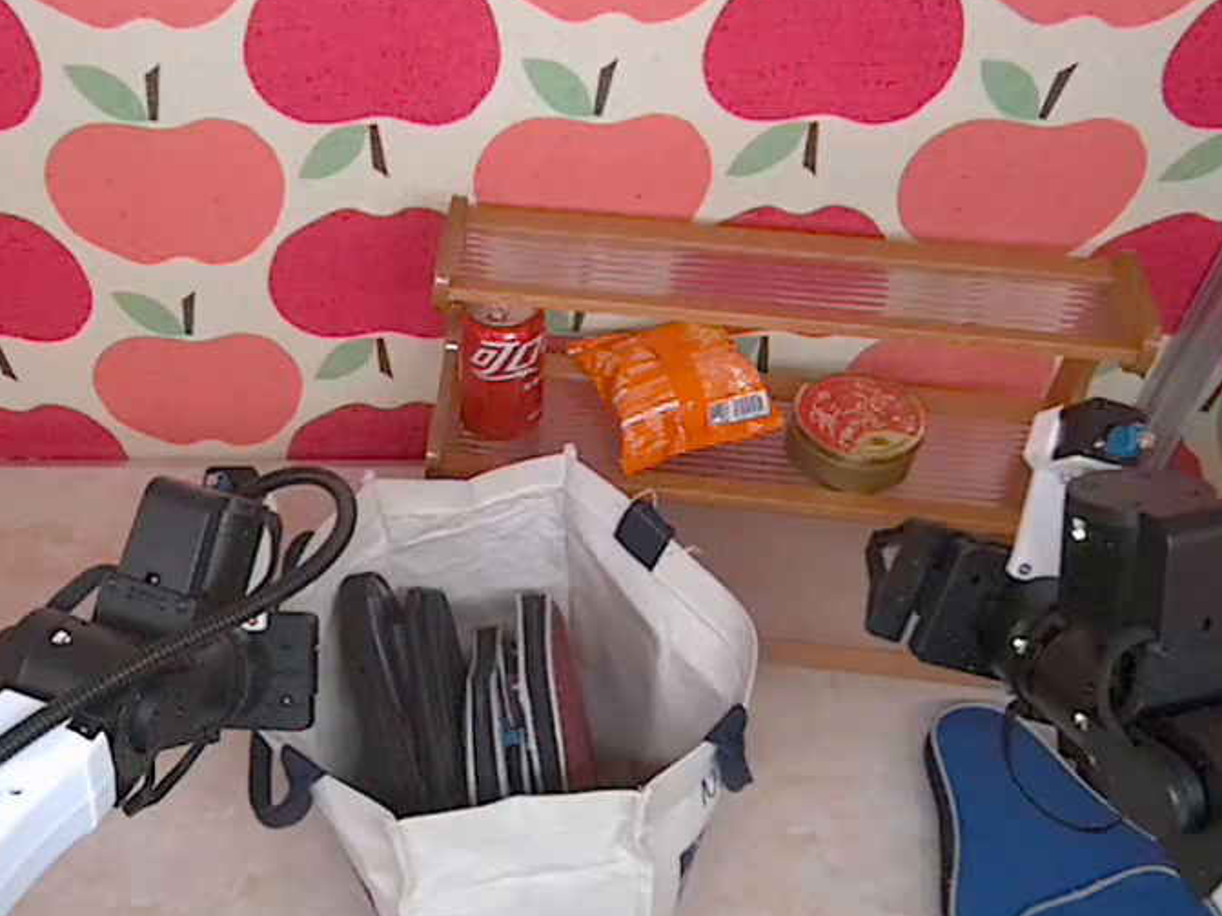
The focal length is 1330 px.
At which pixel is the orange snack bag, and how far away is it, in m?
(683, 390), 1.013 m
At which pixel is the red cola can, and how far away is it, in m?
(503, 345), 0.964 m
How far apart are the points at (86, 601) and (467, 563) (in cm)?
37.2
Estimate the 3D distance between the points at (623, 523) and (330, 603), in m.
0.20
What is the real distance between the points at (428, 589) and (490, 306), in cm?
20.9
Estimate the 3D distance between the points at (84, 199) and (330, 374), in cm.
25.9
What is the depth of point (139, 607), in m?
0.63
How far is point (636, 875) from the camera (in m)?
0.77
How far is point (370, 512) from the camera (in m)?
0.90
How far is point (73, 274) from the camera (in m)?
1.11
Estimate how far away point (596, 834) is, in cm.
73.8
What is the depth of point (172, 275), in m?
1.12
